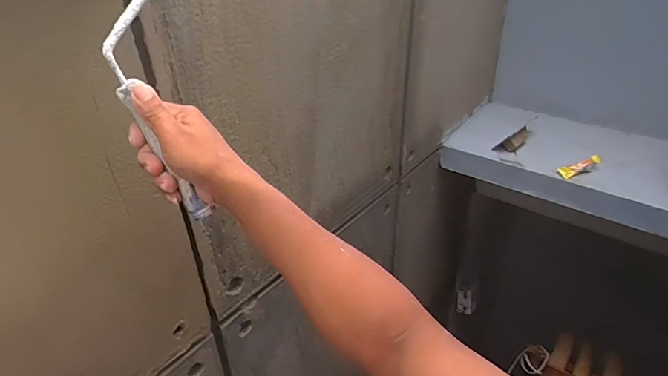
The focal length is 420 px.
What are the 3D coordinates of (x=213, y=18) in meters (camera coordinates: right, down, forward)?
(-0.156, -0.220, 0.543)

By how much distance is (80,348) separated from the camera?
21.13 inches

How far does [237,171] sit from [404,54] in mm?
657

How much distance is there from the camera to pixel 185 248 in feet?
2.046

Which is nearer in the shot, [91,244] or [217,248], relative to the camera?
[91,244]

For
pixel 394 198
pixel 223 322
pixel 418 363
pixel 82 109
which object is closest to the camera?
pixel 418 363

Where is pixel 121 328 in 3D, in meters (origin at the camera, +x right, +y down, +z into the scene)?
(-0.296, 0.195, 0.581)

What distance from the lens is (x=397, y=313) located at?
398 mm

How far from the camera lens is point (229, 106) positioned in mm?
610

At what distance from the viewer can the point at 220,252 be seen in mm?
687

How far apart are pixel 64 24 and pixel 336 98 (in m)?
0.473

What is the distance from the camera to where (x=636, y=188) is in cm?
108.1

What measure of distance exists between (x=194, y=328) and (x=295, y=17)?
1.737 ft

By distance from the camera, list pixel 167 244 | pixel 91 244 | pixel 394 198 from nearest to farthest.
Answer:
pixel 91 244
pixel 167 244
pixel 394 198

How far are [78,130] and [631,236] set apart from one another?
167.2 centimetres

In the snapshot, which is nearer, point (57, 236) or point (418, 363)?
point (418, 363)

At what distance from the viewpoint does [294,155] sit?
0.761 m

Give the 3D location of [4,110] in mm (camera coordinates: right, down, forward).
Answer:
(-314, -74, 399)

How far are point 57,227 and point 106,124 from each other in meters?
0.130

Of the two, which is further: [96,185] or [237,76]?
[237,76]

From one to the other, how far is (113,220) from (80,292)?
0.097 m

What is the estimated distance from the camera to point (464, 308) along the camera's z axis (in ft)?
6.864

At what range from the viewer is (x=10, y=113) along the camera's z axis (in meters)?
0.403
